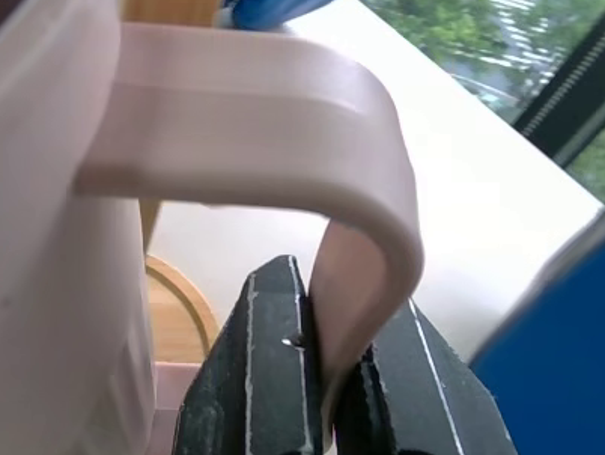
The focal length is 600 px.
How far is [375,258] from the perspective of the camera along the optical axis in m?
0.06

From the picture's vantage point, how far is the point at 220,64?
0.204ft

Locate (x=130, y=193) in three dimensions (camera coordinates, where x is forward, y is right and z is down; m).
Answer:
(0.054, -0.016, -0.003)

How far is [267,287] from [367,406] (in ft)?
0.07

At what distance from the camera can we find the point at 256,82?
0.200 ft

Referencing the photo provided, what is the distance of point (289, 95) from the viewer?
0.199 ft

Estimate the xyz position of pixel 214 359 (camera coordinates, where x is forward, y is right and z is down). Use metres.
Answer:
(0.070, -0.010, 0.016)

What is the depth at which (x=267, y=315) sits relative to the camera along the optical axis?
74 millimetres

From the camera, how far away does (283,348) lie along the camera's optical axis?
6.9cm

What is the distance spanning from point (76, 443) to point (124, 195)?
5.1cm

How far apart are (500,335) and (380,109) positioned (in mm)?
212

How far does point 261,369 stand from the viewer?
6.6 centimetres

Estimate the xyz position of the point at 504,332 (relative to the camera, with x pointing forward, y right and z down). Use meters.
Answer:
(0.252, 0.082, 0.043)

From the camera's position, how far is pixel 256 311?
0.07 m

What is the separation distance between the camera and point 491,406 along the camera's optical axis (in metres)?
0.07

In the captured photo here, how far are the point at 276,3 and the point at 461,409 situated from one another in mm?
389

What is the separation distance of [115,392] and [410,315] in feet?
0.15
